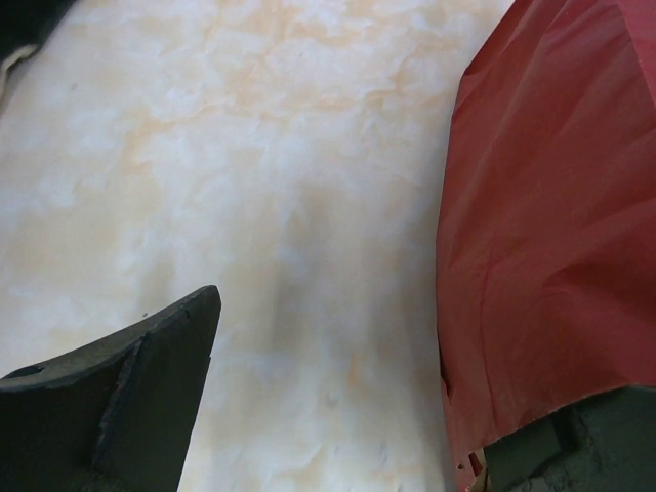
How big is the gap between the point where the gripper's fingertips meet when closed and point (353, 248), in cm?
8.8

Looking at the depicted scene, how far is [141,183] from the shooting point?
0.22m

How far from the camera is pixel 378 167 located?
25.3 centimetres

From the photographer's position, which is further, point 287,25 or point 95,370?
point 287,25

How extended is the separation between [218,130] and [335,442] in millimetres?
186

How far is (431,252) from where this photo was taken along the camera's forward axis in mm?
244

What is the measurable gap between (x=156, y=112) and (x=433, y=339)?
208mm

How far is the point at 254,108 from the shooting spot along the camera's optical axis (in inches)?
9.70

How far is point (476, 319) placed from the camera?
0.403ft

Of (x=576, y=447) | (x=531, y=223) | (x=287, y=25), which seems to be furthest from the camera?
(x=287, y=25)

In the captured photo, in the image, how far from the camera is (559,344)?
0.09 metres

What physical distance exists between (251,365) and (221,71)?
0.585ft

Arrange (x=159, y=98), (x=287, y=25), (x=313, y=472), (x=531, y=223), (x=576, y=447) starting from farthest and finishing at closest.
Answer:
(x=287, y=25) → (x=159, y=98) → (x=313, y=472) → (x=531, y=223) → (x=576, y=447)

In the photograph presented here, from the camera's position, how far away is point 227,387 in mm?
200

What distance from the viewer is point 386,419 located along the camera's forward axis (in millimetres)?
212

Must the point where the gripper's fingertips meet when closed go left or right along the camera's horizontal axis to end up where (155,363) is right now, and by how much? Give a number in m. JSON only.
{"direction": "left", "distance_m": 0.045}

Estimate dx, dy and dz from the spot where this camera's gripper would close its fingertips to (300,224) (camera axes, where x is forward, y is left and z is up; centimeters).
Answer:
(8.2, 2.0, 3.2)

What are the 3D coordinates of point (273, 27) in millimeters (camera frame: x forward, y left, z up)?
(266, 40, 147)

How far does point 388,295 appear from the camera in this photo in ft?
0.76

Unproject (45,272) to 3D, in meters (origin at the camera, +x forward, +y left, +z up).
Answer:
(0.197, 0.143, -0.013)

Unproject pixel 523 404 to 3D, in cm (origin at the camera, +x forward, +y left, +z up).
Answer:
(9.2, -4.4, -3.7)

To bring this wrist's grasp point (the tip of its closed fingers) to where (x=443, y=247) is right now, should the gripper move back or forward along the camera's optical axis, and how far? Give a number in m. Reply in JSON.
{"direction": "forward", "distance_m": 0.062}

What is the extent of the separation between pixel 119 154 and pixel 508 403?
0.22m

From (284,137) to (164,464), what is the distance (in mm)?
188

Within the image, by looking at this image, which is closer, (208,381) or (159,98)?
(208,381)

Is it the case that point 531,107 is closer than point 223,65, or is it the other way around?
point 531,107

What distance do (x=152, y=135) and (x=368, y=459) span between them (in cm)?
21.3
